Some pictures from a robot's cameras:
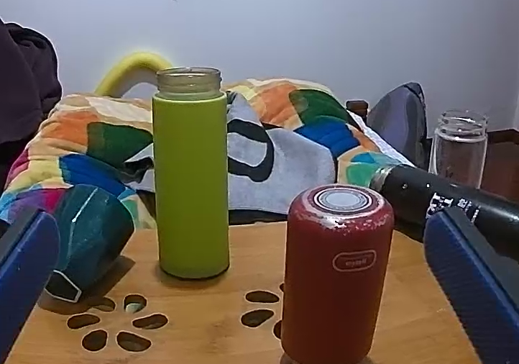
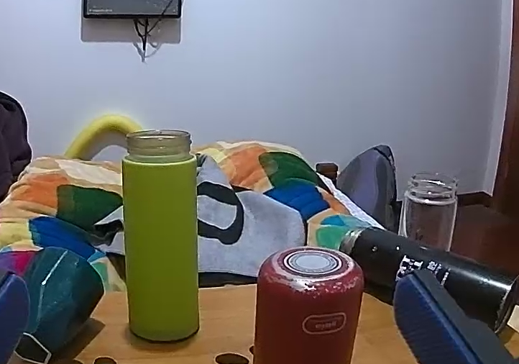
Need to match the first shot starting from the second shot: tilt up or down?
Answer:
down
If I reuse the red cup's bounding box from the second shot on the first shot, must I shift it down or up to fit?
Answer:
up
